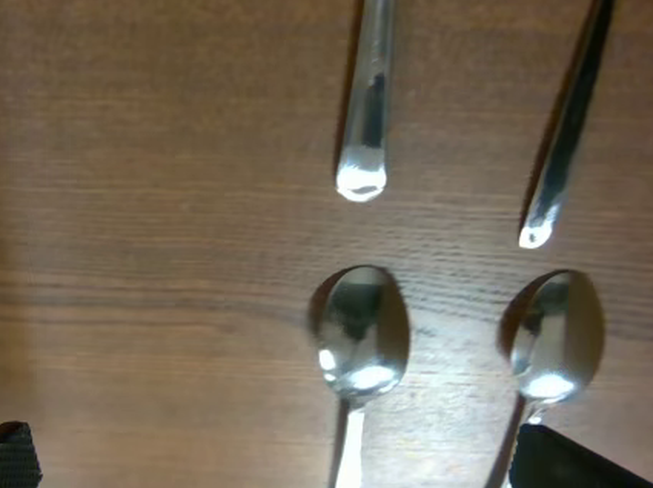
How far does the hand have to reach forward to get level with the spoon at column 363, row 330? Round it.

0.12 m.

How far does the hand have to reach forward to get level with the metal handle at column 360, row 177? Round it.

0.13 m.

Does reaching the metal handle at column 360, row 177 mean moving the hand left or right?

For the metal handle at column 360, row 177, it's right.

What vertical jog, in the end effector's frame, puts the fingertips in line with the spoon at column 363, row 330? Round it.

You'd move 0.05 m down.

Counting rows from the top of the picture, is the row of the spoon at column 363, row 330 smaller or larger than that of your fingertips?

The row number is smaller for the spoon at column 363, row 330.

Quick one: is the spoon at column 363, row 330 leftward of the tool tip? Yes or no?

no

